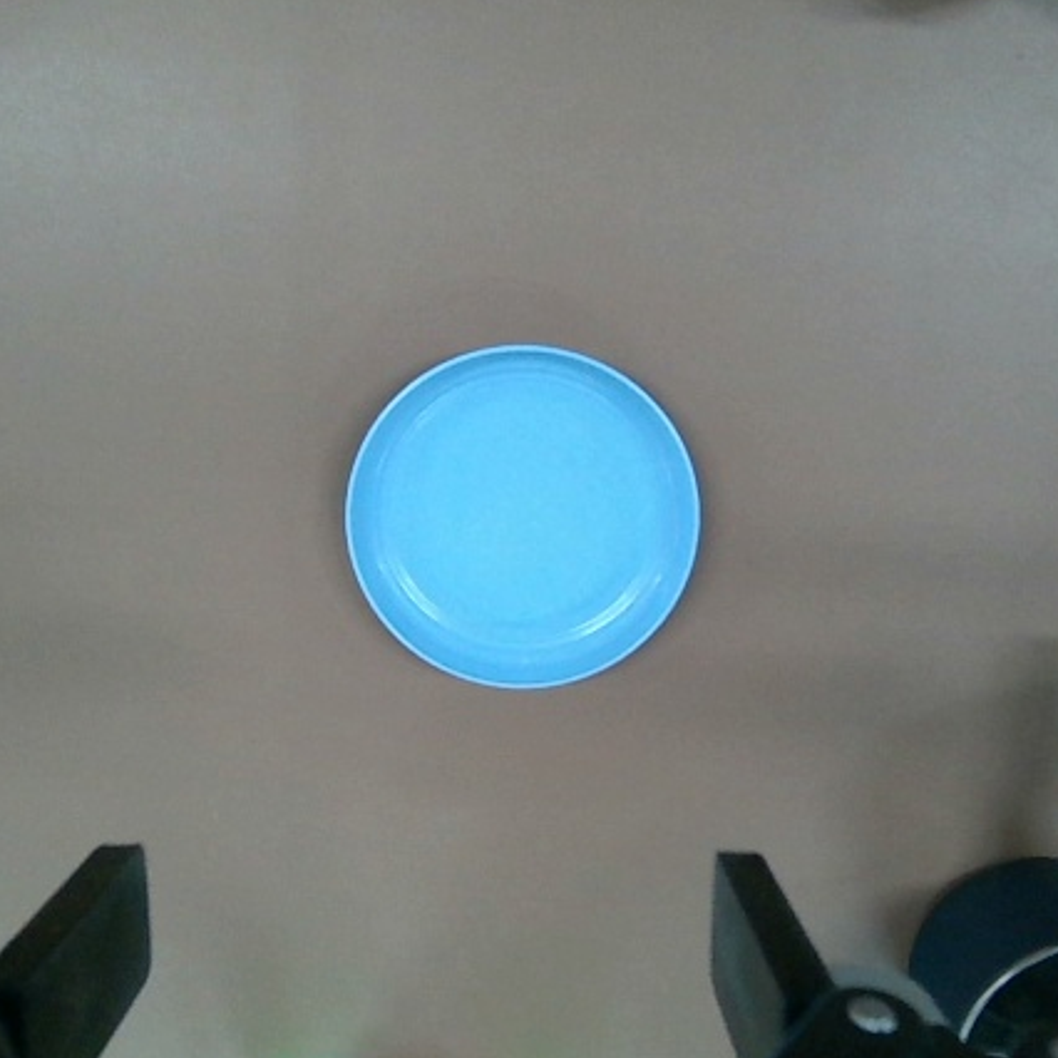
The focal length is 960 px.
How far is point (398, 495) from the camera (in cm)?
55.9
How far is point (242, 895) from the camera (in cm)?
63.7
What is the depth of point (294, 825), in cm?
62.3
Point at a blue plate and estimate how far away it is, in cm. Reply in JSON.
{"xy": [522, 490], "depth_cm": 55.9}
